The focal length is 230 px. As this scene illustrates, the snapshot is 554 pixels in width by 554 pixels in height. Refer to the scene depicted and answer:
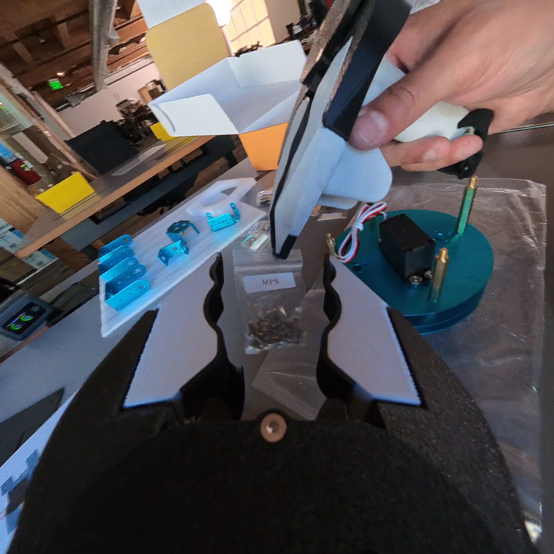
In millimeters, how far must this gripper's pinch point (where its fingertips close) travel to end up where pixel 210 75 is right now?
843

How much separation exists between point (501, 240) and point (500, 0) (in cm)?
17.5

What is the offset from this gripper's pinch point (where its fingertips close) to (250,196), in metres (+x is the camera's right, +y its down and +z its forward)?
(-0.055, -0.152, 0.325)

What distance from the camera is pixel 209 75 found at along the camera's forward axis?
2.316ft

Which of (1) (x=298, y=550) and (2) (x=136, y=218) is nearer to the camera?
(1) (x=298, y=550)

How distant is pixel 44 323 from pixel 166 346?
551 millimetres

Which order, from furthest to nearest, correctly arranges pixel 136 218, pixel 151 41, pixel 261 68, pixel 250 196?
pixel 136 218 → pixel 151 41 → pixel 261 68 → pixel 250 196

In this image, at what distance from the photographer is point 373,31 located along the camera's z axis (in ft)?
0.300

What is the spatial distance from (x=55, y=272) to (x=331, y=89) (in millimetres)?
3969

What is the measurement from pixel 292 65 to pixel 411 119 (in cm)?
73.2

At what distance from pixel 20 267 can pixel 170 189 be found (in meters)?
3.524

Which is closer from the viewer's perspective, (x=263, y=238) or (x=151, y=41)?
(x=263, y=238)

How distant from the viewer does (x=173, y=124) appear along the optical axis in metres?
0.615

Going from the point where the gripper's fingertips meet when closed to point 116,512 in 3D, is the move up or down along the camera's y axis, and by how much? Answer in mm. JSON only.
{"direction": "down", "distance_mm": 55}

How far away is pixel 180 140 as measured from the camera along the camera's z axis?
122.7 centimetres

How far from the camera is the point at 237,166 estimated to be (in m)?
0.633

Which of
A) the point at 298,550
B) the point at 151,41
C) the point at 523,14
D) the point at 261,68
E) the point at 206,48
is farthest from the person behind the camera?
the point at 206,48

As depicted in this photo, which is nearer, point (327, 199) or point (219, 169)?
point (327, 199)

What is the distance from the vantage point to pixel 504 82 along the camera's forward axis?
0.117 metres

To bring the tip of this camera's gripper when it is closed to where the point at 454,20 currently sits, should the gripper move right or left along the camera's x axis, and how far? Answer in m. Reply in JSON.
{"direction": "right", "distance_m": 0.087}

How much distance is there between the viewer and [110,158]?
1811 mm

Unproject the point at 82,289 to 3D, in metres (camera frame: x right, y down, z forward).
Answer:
(-0.397, 0.026, 0.476)

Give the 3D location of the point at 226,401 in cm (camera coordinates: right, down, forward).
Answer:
(-4.5, 11.0, 20.5)

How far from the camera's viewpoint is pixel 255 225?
0.392 m

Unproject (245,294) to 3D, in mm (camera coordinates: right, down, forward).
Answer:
(-19, 10, 137)

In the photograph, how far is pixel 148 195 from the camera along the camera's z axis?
1122 mm

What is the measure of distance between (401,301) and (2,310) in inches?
23.93
